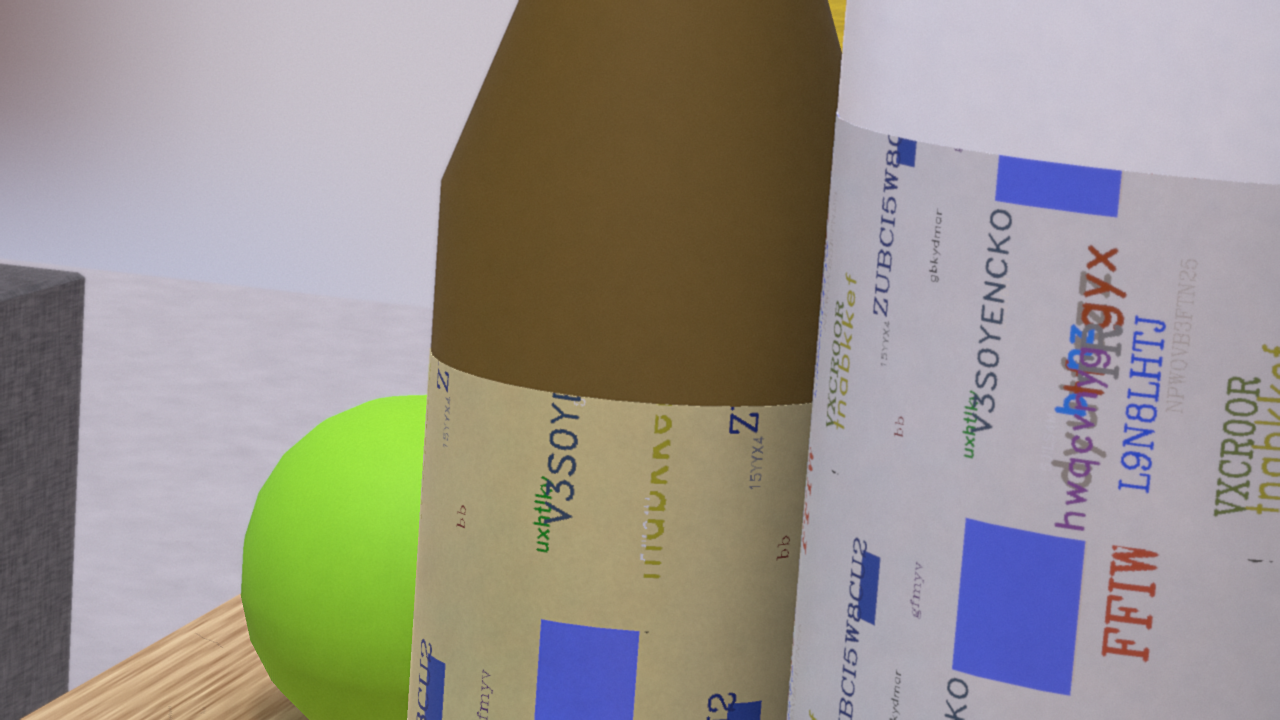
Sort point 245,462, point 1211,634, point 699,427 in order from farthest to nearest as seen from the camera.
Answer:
point 245,462
point 699,427
point 1211,634

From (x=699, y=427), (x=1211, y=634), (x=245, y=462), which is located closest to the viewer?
(x=1211, y=634)

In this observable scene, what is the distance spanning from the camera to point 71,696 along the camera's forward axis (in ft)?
2.108

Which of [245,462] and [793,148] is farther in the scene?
[245,462]

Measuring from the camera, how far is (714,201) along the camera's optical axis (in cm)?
38.7

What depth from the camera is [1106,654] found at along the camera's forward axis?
329 millimetres

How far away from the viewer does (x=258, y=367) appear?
4654 mm

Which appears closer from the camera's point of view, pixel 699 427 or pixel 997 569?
pixel 997 569

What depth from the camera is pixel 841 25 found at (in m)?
1.032

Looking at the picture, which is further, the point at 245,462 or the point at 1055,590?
the point at 245,462

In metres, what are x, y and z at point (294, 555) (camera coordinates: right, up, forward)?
(-0.066, -0.038, 0.592)

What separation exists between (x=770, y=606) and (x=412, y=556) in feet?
0.628

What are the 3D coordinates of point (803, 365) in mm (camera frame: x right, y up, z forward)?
(21, -1, 396)

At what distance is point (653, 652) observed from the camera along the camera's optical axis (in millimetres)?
396

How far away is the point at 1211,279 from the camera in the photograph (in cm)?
32.1

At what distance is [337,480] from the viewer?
0.592 metres

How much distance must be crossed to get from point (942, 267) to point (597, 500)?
0.244ft

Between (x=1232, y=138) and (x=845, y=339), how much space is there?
55mm

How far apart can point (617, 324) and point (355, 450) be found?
0.214 meters

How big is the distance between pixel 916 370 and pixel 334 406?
408.3cm

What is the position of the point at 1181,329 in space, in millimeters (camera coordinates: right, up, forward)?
(57, 3, 322)

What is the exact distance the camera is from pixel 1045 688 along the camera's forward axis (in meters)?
0.332
